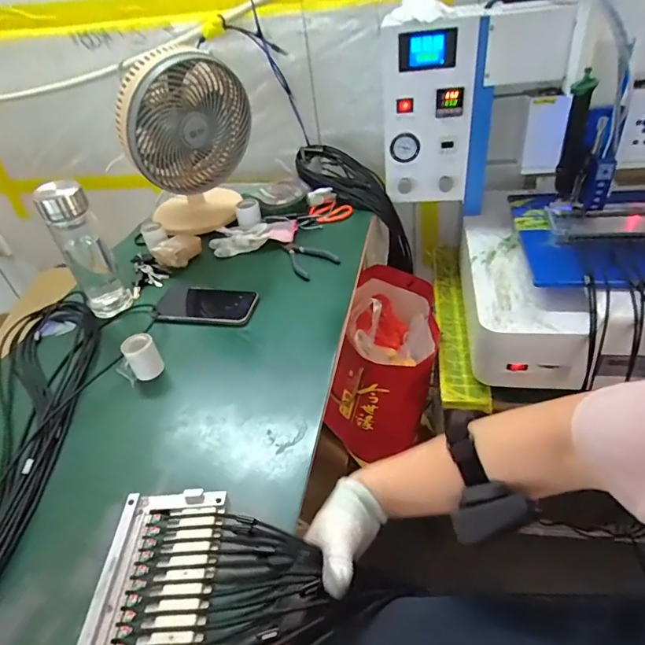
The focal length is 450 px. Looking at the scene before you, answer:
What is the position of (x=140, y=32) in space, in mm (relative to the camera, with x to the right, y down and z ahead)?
(-424, -675, 1052)

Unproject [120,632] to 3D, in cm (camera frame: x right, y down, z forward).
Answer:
(-16.6, 25.5, 37.2)

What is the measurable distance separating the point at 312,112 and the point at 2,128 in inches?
37.45

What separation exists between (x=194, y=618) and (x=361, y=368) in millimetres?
466

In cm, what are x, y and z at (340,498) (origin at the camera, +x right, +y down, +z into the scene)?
(1.7, 17.2, 44.1)

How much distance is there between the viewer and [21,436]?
550 mm

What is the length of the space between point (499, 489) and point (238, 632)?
253 mm

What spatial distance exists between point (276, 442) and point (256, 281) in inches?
11.92

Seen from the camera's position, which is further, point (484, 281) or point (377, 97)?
point (377, 97)

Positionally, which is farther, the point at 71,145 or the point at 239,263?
the point at 71,145

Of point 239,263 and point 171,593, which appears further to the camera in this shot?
point 239,263

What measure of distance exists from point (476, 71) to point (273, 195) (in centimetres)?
42.8

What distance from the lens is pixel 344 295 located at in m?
0.703

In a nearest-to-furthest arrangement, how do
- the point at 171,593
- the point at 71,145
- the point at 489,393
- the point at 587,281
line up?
the point at 171,593, the point at 587,281, the point at 489,393, the point at 71,145

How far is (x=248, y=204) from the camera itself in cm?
86.7

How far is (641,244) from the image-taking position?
718 mm

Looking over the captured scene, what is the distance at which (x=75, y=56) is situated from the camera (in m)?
1.162

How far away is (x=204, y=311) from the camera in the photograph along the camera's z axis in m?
0.701

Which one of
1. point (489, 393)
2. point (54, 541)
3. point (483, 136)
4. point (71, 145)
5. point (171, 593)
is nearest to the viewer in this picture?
point (171, 593)

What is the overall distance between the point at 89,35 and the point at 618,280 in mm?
1275

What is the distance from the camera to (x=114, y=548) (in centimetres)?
41.9

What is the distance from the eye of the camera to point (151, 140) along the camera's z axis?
73.3cm

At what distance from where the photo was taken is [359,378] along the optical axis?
787 millimetres
